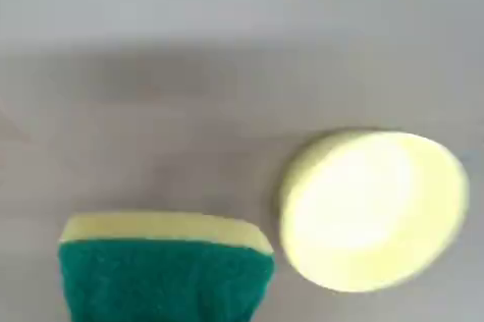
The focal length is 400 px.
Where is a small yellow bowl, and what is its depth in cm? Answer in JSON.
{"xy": [374, 202], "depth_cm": 29.4}
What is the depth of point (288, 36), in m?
0.243
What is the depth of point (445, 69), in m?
0.261
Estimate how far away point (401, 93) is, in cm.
26.6
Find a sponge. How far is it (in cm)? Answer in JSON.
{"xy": [161, 286], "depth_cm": 11.6}
